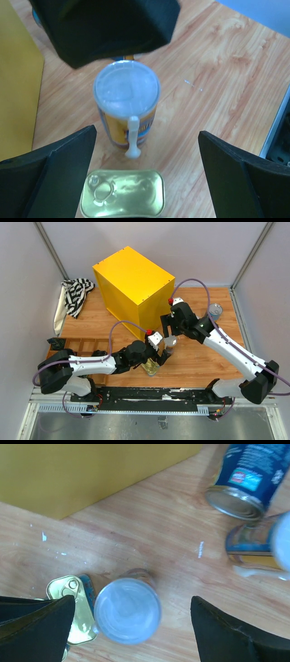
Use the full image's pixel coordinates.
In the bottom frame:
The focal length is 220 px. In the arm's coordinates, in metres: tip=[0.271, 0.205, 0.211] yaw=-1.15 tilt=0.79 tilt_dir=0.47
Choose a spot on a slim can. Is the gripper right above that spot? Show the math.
Slim can: at (126, 611)
Where the gripper would land: (137, 589)
Error right in the picture ≈ -0.010 m
Error up in the picture ≈ -0.021 m
Picture right, in the arm's axes = (cos(yaw), sin(yaw)) = (cos(-1.15), sin(-1.15)) = (0.408, -0.913)
Picture up, in the arm's axes = (-sin(yaw), cos(yaw)) = (0.913, 0.408)
Move = error right * picture right + error up * picture up = -0.010 * (0.408, -0.913) + (-0.021) * (0.913, 0.408) = (-0.023, 0.001) m
Goal = tip + move = (0.271, 0.205) + (-0.023, 0.001) = (0.248, 0.206) m
Distance to move = sqrt((-0.023)^2 + 0.001^2) = 0.023 m
Lined up (within 0.02 m)? 0.023 >= 0.02, so no
